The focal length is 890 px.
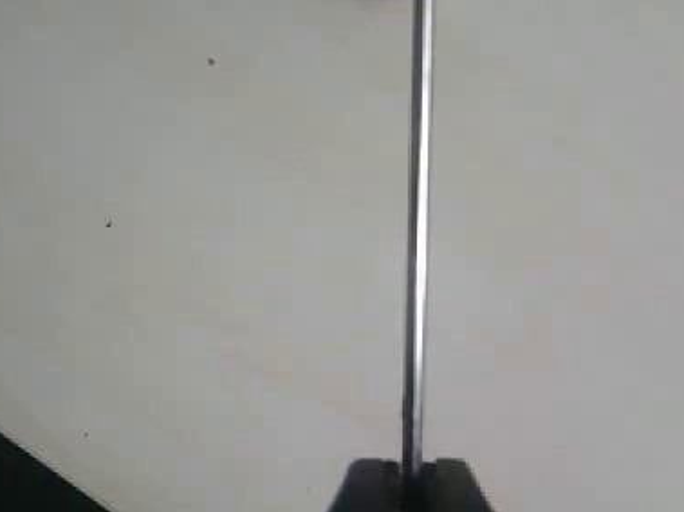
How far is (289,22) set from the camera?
1.214 feet

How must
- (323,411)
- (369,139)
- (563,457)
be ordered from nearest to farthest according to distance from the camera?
(563,457), (323,411), (369,139)

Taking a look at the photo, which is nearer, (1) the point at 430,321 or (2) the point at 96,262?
(1) the point at 430,321

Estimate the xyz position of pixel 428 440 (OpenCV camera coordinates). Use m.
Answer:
(0.031, 0.066, 0.313)

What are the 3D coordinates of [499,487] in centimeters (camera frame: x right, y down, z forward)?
(5.4, 8.0, 30.4)

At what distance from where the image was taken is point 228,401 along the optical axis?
1.087 ft

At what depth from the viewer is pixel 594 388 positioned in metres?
0.306

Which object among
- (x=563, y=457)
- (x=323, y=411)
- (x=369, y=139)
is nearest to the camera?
(x=563, y=457)

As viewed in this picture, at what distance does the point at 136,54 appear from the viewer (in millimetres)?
380

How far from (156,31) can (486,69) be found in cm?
13.9

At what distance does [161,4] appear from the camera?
0.384 metres

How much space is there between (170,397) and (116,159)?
0.330 ft

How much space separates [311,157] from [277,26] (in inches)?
2.38

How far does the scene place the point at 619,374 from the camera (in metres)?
0.306

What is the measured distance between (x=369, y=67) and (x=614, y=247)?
0.120 metres

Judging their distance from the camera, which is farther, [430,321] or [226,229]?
[226,229]

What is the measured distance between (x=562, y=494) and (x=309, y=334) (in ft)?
0.352

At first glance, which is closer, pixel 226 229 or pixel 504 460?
pixel 504 460

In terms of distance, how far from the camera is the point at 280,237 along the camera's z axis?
34.5 centimetres

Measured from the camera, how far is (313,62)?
1.190 ft

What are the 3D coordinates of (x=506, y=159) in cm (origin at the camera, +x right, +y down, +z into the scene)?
(6.2, -3.7, 33.5)

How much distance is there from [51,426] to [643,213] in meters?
0.234

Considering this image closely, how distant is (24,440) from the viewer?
34.3 cm
